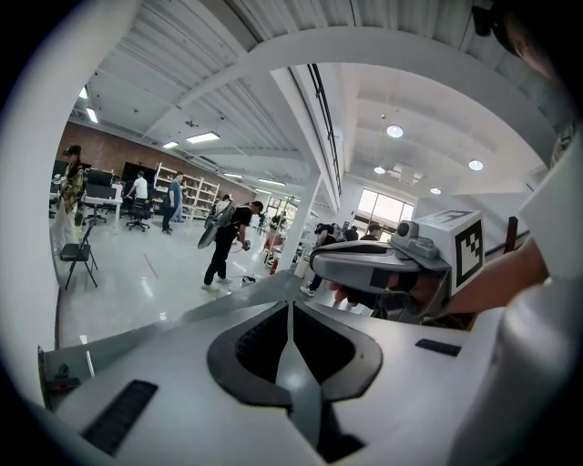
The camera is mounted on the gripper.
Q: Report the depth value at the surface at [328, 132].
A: 9.6 ft
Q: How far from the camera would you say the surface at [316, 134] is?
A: 6.6 ft
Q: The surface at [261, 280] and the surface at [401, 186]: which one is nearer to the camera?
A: the surface at [261, 280]
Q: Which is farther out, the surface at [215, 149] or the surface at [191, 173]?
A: the surface at [191, 173]
